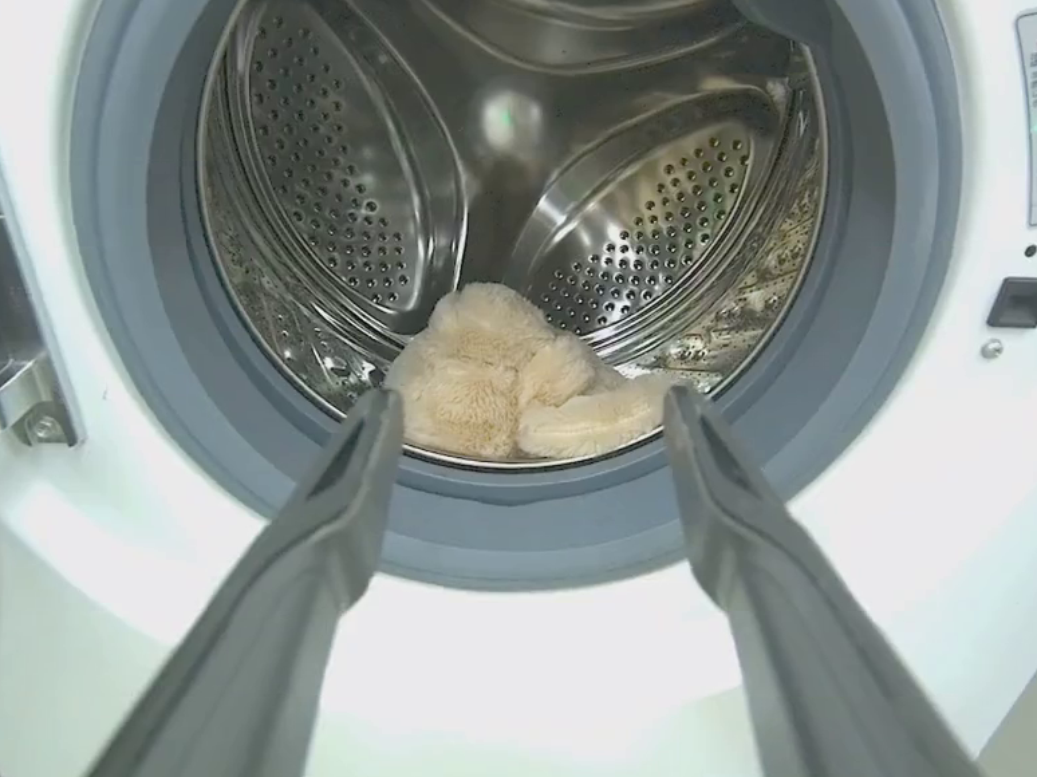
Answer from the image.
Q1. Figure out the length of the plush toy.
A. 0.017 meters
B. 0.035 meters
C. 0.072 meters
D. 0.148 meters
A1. D.

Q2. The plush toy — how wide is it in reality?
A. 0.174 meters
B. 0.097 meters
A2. B.

